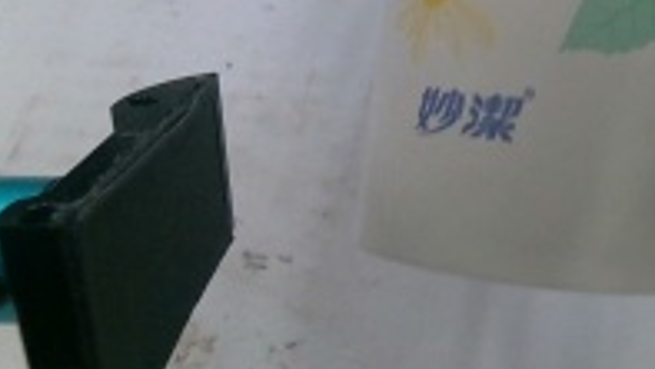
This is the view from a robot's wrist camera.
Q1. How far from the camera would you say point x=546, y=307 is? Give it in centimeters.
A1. About 21.7 cm.

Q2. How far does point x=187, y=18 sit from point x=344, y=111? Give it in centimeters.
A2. About 8.2 cm.

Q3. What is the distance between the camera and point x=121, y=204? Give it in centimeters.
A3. About 8.1 cm.

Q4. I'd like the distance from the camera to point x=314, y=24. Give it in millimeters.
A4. About 288 mm.

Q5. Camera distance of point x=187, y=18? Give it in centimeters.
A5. About 29.9 cm.

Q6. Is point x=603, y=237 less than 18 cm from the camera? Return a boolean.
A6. True

